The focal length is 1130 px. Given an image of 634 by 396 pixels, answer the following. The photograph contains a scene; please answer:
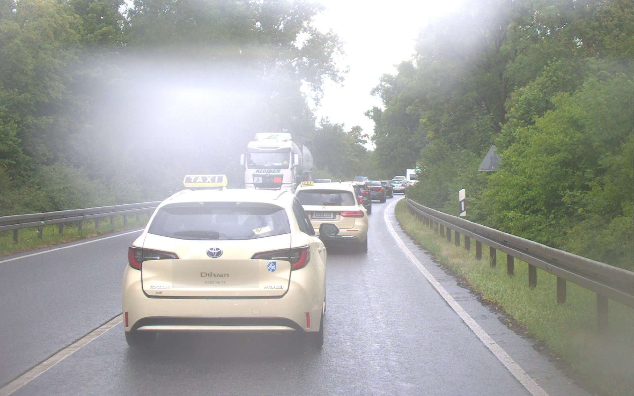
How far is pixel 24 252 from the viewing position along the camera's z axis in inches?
918

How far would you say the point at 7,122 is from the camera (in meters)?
33.8

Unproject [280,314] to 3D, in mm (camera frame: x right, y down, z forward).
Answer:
(-272, 955, 9028)

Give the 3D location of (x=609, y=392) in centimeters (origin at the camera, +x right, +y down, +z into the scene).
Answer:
(207, 139, 795)

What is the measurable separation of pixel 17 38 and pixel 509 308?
1087 inches

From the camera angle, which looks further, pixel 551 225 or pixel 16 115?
pixel 16 115

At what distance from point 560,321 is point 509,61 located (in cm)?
4199

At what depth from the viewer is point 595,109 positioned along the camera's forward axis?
25.7 meters

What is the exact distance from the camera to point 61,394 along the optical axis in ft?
26.7

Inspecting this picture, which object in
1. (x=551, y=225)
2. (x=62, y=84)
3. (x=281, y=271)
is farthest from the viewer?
(x=62, y=84)

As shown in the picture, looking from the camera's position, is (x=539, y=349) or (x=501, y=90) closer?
(x=539, y=349)

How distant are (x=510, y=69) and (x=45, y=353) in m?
43.5

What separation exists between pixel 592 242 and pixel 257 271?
42.4ft

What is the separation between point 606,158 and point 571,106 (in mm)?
2779

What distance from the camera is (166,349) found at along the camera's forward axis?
9373 mm

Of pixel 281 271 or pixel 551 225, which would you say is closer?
pixel 281 271

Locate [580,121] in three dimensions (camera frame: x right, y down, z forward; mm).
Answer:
(5941, -1623, 25352)

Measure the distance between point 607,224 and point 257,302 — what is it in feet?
43.7

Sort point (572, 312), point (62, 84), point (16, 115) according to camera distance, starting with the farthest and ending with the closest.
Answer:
point (62, 84), point (16, 115), point (572, 312)

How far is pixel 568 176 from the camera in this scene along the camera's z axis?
25003 mm

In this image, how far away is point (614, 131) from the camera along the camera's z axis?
23911 mm

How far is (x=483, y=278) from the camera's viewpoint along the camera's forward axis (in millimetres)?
16401

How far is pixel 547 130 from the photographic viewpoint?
1162 inches
